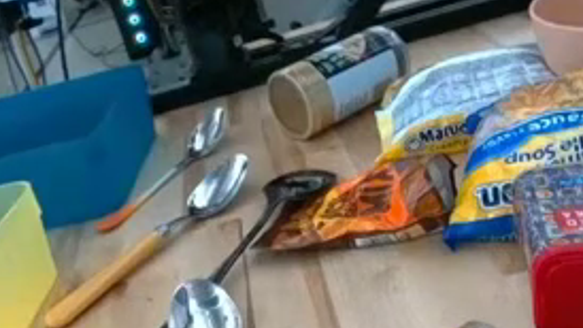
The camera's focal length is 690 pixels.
From where this photo was taken, how far away is pixel (211, 152)?
It's 599 mm away.

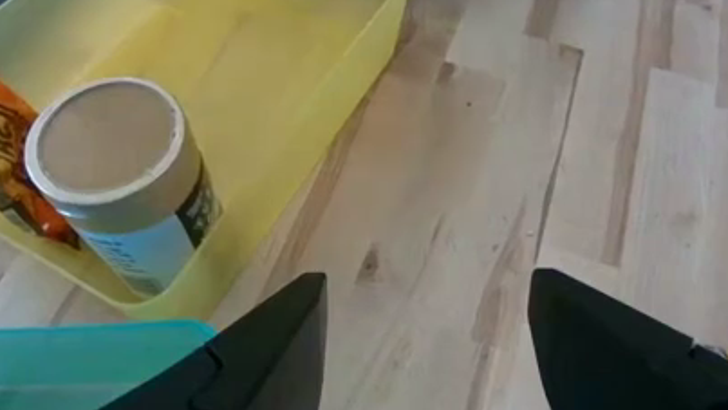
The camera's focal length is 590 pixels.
From where this photo was taken, how far away is pixel (35, 170)?
It's 209 mm away.

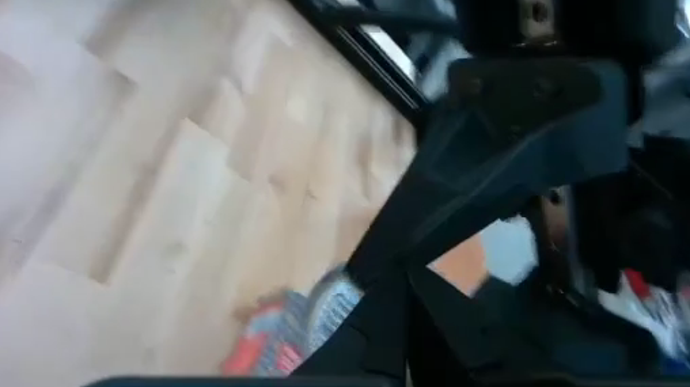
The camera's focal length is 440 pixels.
From where this photo was taken, how far away is pixel (345, 207)?
It's 471 mm away.

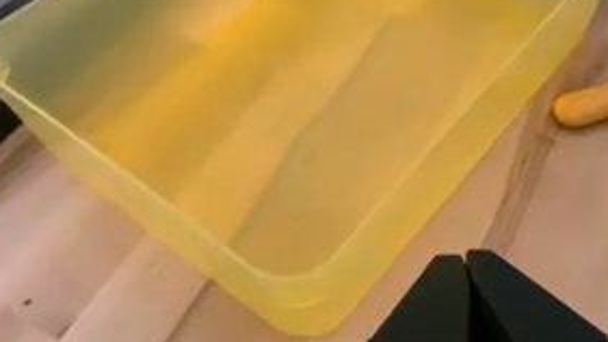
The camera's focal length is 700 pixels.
From where this photo was taken, how far away is pixel (57, 232)?
It's 326 mm away.

